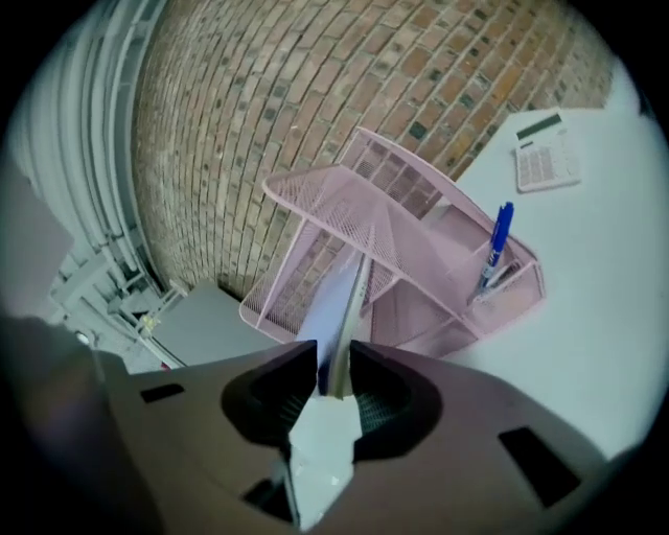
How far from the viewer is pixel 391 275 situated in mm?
117

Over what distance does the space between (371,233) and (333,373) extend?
0.109 meters

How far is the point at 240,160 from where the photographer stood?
18.20 inches

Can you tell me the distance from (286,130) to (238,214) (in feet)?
1.296

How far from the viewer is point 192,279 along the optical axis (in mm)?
1081

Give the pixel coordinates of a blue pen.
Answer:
[498,246]

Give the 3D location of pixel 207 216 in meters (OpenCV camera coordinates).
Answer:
(-0.628, -0.240, 0.647)

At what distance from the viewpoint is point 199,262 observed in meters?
0.902

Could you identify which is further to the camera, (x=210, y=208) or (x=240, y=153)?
(x=210, y=208)

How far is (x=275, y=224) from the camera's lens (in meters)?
0.594

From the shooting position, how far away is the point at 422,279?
12.2cm

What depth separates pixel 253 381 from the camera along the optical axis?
0.049m

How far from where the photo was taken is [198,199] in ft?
1.955

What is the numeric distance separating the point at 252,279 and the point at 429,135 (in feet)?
3.258

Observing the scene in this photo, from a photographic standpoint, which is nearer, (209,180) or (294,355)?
(294,355)

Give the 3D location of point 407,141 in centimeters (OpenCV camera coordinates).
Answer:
(20.0, -33.6, 34.2)

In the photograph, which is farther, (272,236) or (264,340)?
(264,340)

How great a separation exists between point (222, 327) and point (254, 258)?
456 millimetres
